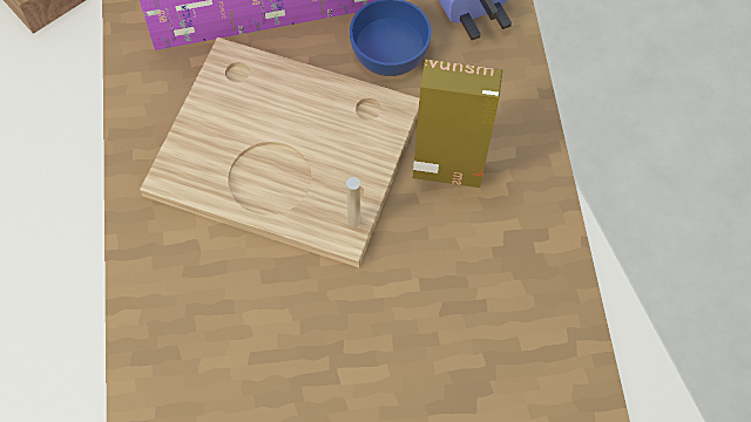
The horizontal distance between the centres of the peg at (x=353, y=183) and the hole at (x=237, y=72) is 13 cm.
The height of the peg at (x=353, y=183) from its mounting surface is 5 cm.
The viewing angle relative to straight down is 26°.
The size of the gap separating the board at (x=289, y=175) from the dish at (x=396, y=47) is 1 cm.
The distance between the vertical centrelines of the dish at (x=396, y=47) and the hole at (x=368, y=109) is 5 cm.
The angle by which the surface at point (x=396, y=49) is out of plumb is 90°.
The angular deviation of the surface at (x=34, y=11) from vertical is 0°.
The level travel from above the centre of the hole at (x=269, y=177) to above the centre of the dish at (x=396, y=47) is 12 cm.
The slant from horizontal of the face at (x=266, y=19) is 90°.
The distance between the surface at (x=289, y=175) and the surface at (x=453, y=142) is 10 cm.
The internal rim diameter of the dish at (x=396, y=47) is 5 cm.
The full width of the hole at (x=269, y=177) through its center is 5 cm.
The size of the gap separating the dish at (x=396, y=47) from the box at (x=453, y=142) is 5 cm.
